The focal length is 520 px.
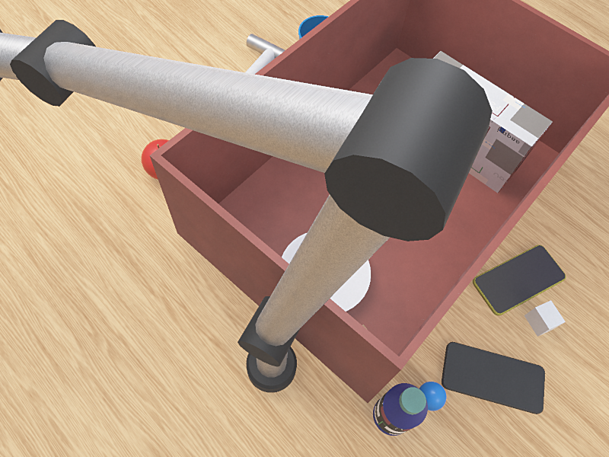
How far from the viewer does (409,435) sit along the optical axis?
73.6 centimetres

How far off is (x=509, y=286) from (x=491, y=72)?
39.6 cm

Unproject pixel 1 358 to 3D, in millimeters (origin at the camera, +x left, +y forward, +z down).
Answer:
(435, 754, 187)

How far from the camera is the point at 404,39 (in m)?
1.05

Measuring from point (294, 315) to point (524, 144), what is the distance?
532 millimetres

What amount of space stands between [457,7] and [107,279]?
0.74 meters

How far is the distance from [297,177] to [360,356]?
0.39 meters

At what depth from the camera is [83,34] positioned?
0.49 meters

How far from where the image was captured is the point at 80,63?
420 millimetres

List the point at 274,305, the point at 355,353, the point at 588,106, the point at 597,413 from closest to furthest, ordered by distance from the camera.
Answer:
1. the point at 274,305
2. the point at 355,353
3. the point at 597,413
4. the point at 588,106

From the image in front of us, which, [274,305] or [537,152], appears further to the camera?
[537,152]

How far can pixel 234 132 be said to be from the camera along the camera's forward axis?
0.29m

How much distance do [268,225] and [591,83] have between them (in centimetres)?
56.7

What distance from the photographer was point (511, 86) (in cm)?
94.7

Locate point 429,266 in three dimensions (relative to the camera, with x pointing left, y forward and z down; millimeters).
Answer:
(-204, 854, 61)

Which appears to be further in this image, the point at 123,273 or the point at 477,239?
the point at 477,239

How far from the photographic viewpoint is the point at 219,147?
0.77 meters

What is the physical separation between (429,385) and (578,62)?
556 millimetres

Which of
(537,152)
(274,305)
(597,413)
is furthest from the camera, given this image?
(537,152)

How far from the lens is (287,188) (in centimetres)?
90.7

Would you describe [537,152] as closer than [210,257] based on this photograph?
No

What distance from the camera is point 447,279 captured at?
2.774 ft

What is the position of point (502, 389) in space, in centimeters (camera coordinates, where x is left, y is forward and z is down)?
(-28.9, 76.4, 23.5)
